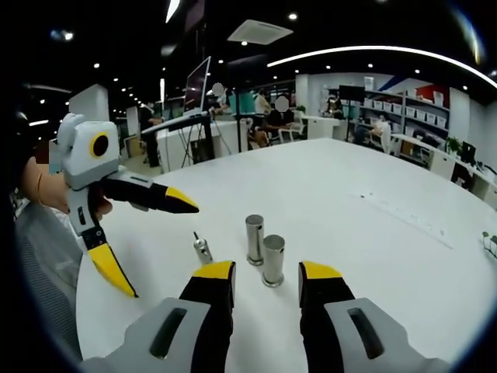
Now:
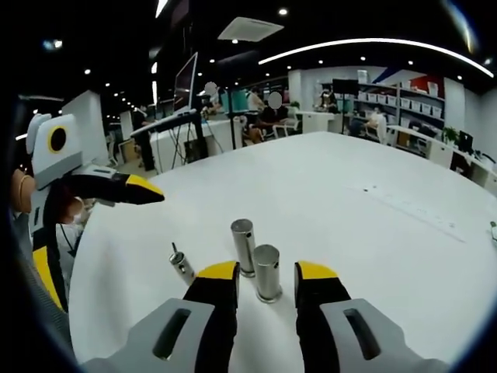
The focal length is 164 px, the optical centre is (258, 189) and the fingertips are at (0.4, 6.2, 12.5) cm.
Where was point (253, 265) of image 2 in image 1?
[261, 253]
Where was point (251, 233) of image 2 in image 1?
[262, 226]
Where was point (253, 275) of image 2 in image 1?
[260, 263]
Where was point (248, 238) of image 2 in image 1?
[259, 230]
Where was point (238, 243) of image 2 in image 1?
[250, 234]
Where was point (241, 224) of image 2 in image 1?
[254, 218]
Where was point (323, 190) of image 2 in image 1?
[326, 195]
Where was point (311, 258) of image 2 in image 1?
[315, 258]
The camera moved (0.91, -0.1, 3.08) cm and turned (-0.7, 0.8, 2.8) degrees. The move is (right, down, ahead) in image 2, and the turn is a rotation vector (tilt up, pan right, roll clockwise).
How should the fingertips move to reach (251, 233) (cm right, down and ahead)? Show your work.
In image 1: (262, 226)
Lens distortion: small
Corrected for the turn = (262, 226) rotated by (0.7, -0.8, -2.8) degrees = (261, 224)
Shift in x = 261 − 251 = 10 px
Pixels from centre = 261 − 258 = 3 px
Depth = (focal length × move right − pixels from centre × move ahead) ÷ shift = (164 × 0.91 − 3 × 3.08) ÷ 10 = (149.24 − 9.24) ÷ 10 = 140 ÷ 10 = 14.0 cm
Right of the camera = (x − centre x) × depth ÷ focal length = (251 − 258) × 14.0 ÷ 164 = -0.6 cm
Down from the camera = (y − centre y) × depth ÷ focal length = (233 − 189) × 14.0 ÷ 164 = 3.8 cm
Offset = (right, down, depth) − fingertips = (-0.6, 3.8, 14.0) − (0.4, 6.2, 12.5) = (-1.0, -2.4, 1.5) cm
Between the fingers? no
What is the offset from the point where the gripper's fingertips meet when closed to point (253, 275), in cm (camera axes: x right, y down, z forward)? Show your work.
In image 1: (260, 263)
Lens distortion: too large to triangulate
Depth ≈ 15.4 cm
Right of the camera ≈ -0.5 cm
Down from the camera ≈ 8.9 cm
Offset = (right, down, depth) − fingertips = (-0.5, 8.9, 15.4) − (0.4, 6.2, 12.5) = (-0.9, 2.7, 2.9) cm
Between the fingers? no
